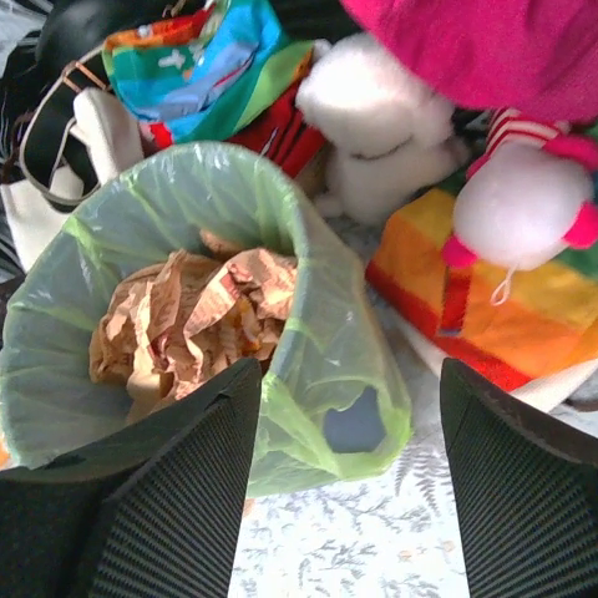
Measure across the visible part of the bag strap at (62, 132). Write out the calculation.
True size ≈ 16.8 cm
Edge pixels: (54, 206), (71, 63)
Size in pixels = √((71 - 54)² + (206 - 63)²) = 144 px
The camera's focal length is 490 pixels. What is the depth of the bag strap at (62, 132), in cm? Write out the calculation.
Depth = focal length × true size / size in pixels = 490 × 16.8 / 144 = 57.2 cm
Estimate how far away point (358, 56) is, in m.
0.414
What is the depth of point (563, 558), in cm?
6.5
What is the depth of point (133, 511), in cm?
6.4
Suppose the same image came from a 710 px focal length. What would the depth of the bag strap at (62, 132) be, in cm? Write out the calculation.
Depth = focal length × true size / size in pixels = 710 × 16.8 / 144 = 82.8 cm
